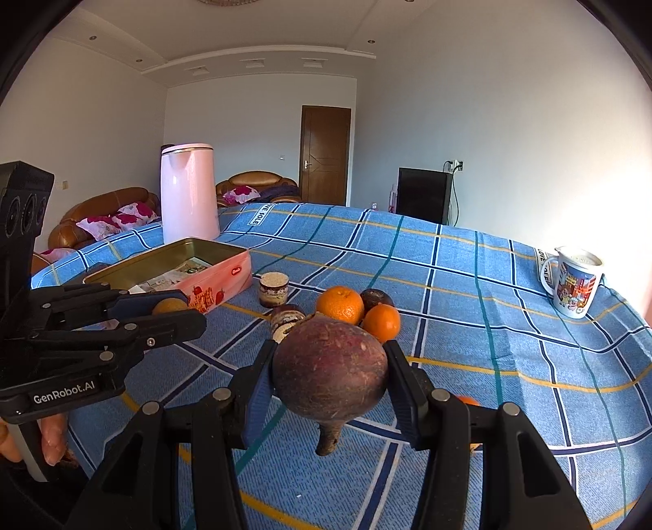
true distance the large dark red beet-like root at (330, 373) to the surface at (397, 104) - 3.04 m
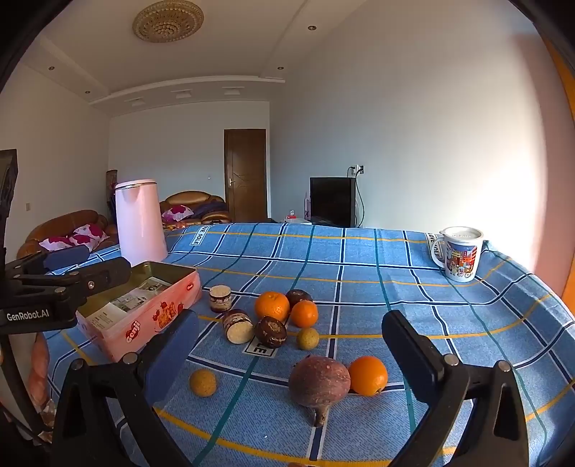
true distance the orange at (367, 375) to the purple-brown round fruit at (319, 381) - 0.05 m
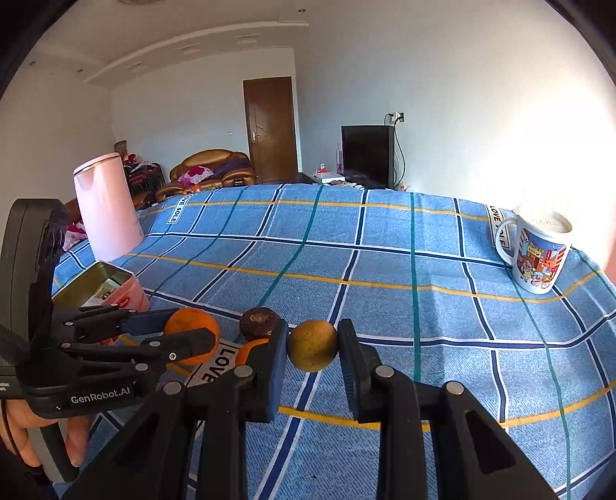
true distance the dark fruit at (258, 323) to the yellow-green round fruit at (313, 345) - 0.10 m
